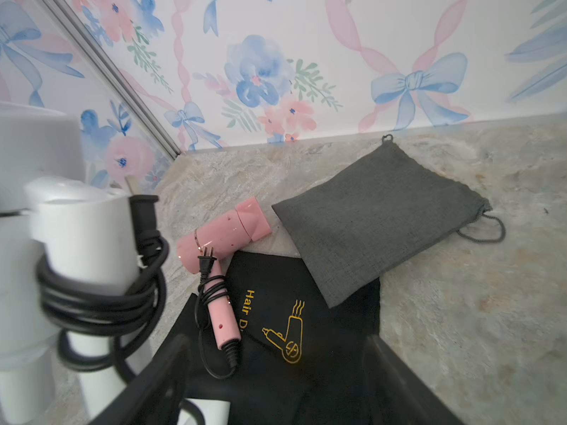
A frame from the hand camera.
the surface at 373,225 depth estimate - 37.9 cm
estimated 3D distance, the surface at 542,88 to the surface at 245,340 - 56.0 cm
range offset the surface at 152,145 behind the surface at 250,52 - 26.5 cm
distance camera to the surface at 542,88 - 36.2 cm
the surface at 409,81 z distance from camera - 42.3 cm
